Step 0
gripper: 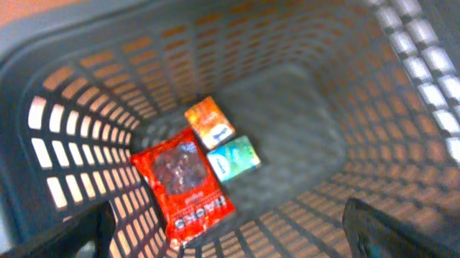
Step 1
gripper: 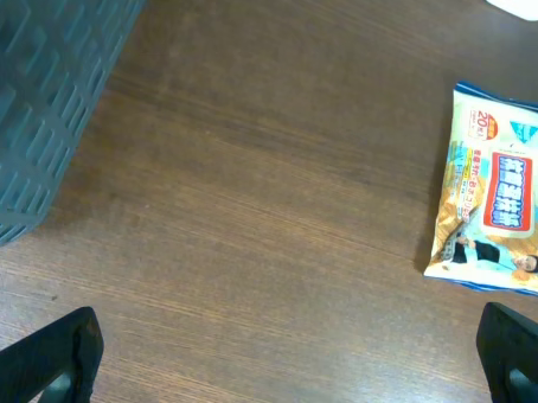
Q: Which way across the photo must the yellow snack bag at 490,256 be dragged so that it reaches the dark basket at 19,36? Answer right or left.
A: left
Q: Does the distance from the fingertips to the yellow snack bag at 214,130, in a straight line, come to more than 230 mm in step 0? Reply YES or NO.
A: YES
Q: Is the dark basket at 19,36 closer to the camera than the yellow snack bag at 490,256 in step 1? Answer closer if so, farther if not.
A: closer
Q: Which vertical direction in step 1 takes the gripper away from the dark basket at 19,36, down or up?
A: down
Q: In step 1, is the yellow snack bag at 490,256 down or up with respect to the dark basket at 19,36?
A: down
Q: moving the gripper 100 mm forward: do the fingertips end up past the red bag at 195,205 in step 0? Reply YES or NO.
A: NO
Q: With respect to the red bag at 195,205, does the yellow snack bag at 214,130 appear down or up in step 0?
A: up
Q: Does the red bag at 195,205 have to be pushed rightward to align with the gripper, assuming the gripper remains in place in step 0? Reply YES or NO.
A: YES
